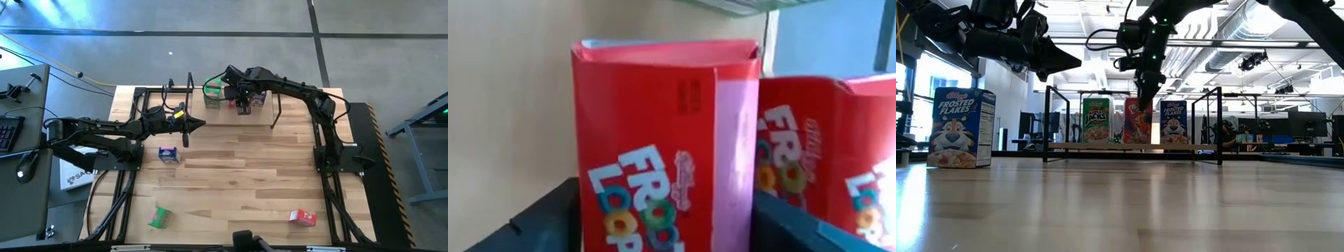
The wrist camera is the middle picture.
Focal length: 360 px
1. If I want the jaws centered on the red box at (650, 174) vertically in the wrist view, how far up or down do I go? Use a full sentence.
According to the wrist camera, the red box at (650, 174) sits relative to the claw's center line at 22 mm up.
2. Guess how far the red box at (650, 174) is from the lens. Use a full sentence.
Relative to the camera, the red box at (650, 174) sits at a depth of 73 mm.
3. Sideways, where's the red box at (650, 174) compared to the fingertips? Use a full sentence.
Measured sideways from the fingers, the position of the red box at (650, 174) is 5 mm to the left.
